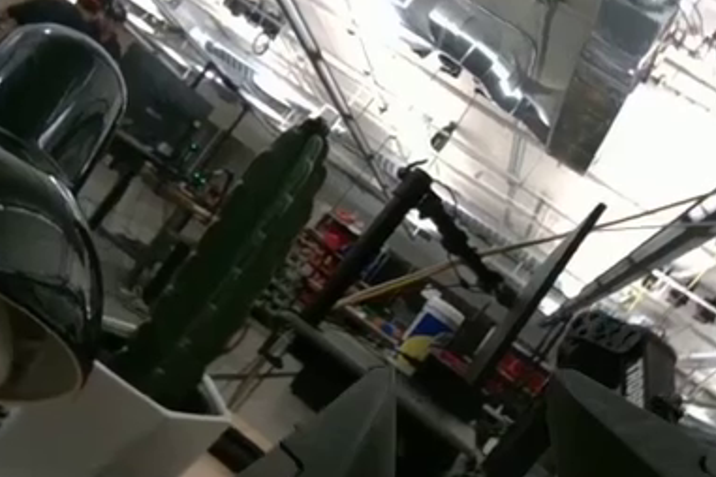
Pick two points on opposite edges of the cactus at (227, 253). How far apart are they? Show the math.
Physical span ≈ 5.8 cm
Endpoints: (204, 237), (267, 281)
Span in the image = √((267 - 204)² + (281 - 237)²) = 77 px
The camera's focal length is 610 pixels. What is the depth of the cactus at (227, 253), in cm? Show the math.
Depth = focal length × physical span / span in the image = 610 × 5.8 / 77 = 45.9 cm
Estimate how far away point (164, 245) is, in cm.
374.8
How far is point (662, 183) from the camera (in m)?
4.08
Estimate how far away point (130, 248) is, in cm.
368.6
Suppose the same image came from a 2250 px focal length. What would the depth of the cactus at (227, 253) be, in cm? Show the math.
Depth = focal length × physical span / span in the image = 2250 × 5.8 / 77 = 169.5 cm
